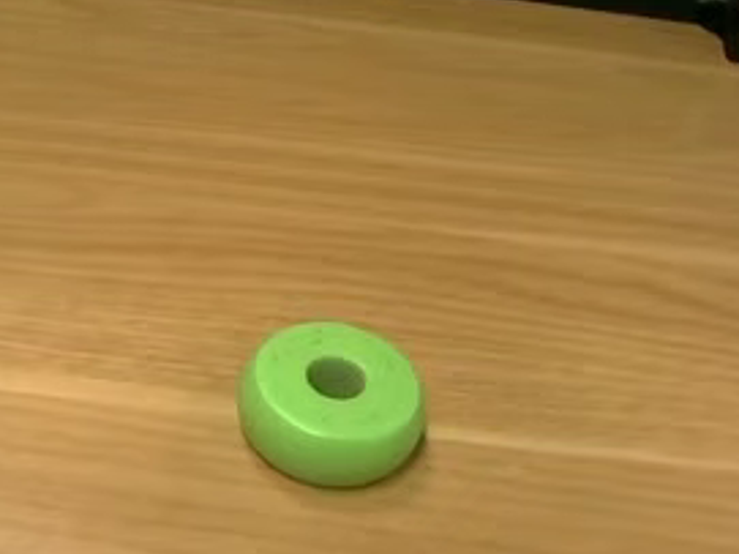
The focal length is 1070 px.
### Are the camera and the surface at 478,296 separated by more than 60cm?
no

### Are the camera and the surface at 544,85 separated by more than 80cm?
no

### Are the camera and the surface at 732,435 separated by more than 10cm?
yes

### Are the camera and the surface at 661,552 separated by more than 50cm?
no

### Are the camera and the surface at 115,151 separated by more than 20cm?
yes

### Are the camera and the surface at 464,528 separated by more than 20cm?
yes

